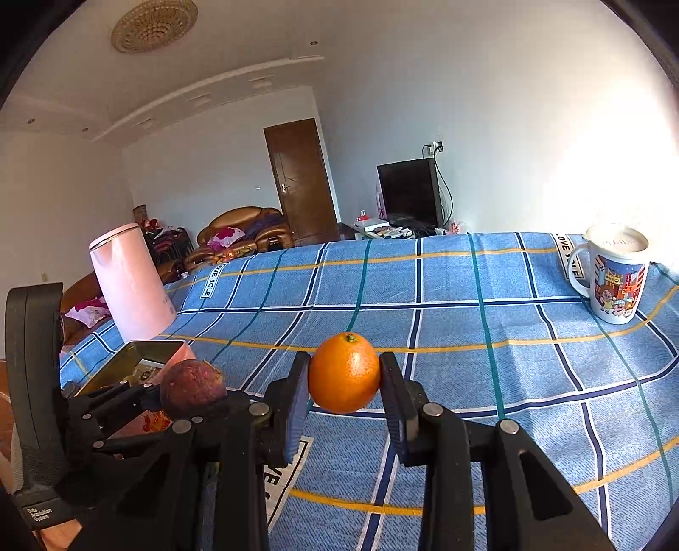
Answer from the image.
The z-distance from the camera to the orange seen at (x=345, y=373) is 101 mm.
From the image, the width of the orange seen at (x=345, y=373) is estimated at 30 mm.
